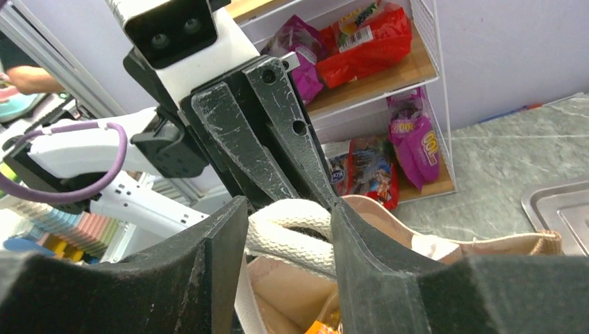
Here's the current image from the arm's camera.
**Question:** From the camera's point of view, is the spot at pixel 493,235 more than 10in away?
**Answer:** yes

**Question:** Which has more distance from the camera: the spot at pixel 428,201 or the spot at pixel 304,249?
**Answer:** The spot at pixel 428,201 is more distant.

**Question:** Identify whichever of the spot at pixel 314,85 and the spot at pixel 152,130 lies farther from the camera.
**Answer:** the spot at pixel 314,85

